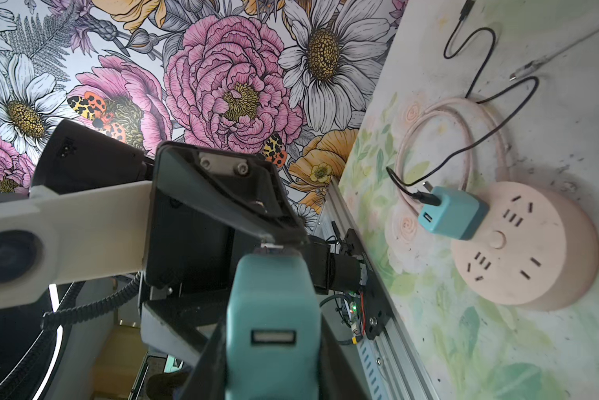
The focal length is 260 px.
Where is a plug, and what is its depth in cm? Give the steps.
Pixel: (453, 218)
Edge pixels: (435, 204), (477, 228)
Size in the image = √((477 - 435)² + (228 - 204)²) = 48 px
Physical size ≈ 4.7 cm
Distance from the camera = focal length · physical size / size in the image = 260 · 4.7 / 48 = 25.5 cm
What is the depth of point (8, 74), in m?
0.63
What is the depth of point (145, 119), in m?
0.68
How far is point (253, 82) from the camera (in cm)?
65.0
